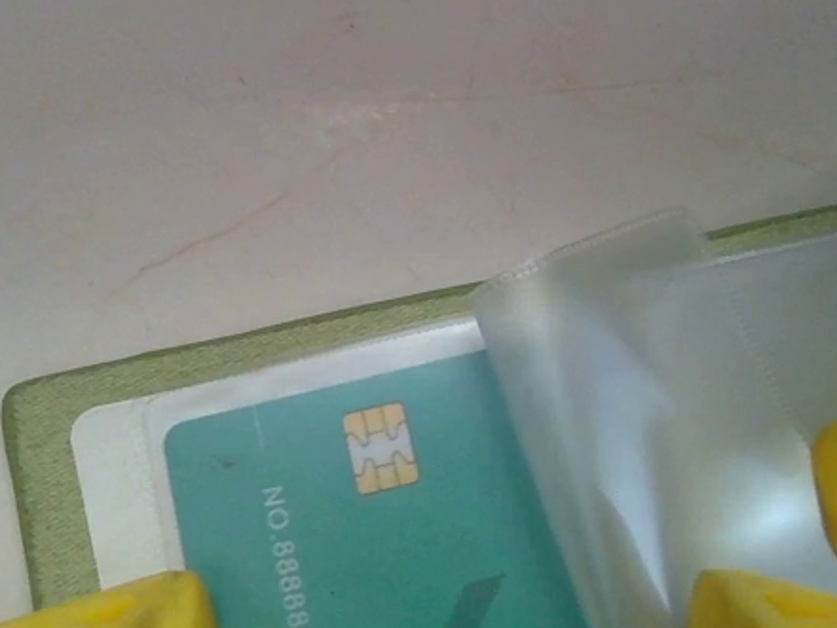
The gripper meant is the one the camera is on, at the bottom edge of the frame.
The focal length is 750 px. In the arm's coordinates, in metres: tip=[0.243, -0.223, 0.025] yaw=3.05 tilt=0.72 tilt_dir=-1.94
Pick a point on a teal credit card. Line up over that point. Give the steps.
Teal credit card: at (376, 572)
Spot straight below the gripper: (428, 602)
Offset right in the picture ≈ -0.007 m
Offset up in the picture ≈ 0.004 m
Picture right, in the arm's axes = (cos(yaw), sin(yaw)) = (cos(3.05), sin(3.05)) = (-0.996, 0.091)
Picture up, in the arm's axes = (-sin(yaw), cos(yaw)) = (-0.091, -0.996)
Move = offset right · picture right + offset up · picture up = -0.007 · (-0.996, 0.091) + 0.004 · (-0.091, -0.996) = (0.007, -0.005) m
Goal = tip + move = (0.243, -0.223) + (0.007, -0.005) = (0.250, -0.228) m
Length of the move = √(0.007² + (-0.005)²) = 0.009 m
Lined up to begin with (within 0.02 m)? 0.009 < 0.02, so yes
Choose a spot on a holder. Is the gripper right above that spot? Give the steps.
Holder: at (44, 467)
Spot straight below the gripper: (428, 602)
Offset right in the picture ≈ -0.051 m
Offset up in the picture ≈ 0.018 m
Picture right, in the arm's axes = (cos(yaw), sin(yaw)) = (cos(3.05), sin(3.05)) = (-0.996, 0.091)
Picture up, in the arm's axes = (-sin(yaw), cos(yaw)) = (-0.091, -0.996)
Move = offset right · picture right + offset up · picture up = -0.051 · (-0.996, 0.091) + 0.018 · (-0.091, -0.996) = (0.049, -0.023) m
Goal = tip + move = (0.243, -0.223) + (0.049, -0.023) = (0.292, -0.246) m
Length of the move = √(0.049² + (-0.023)²) = 0.054 m
Lined up (within 0.02 m)? 0.054 ≥ 0.02, so no
